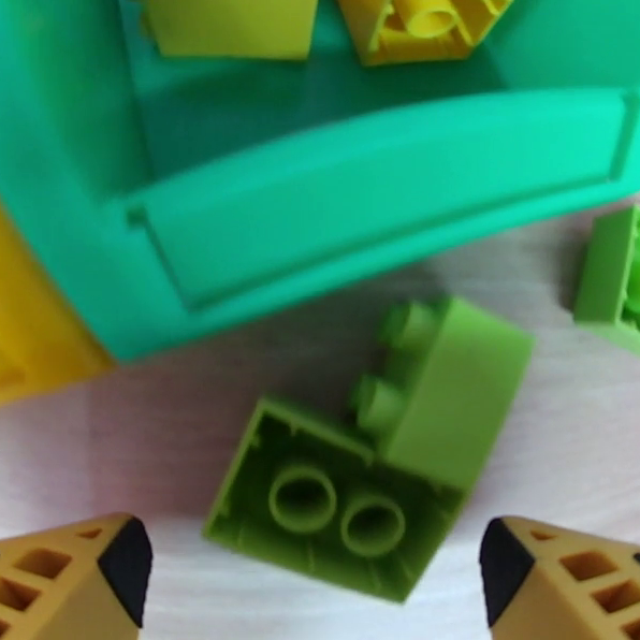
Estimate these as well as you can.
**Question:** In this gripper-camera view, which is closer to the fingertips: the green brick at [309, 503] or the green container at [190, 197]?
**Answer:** The green brick.

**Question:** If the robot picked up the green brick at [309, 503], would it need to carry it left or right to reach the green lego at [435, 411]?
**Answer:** Right.

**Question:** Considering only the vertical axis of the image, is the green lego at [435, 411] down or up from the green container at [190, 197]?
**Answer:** Down.

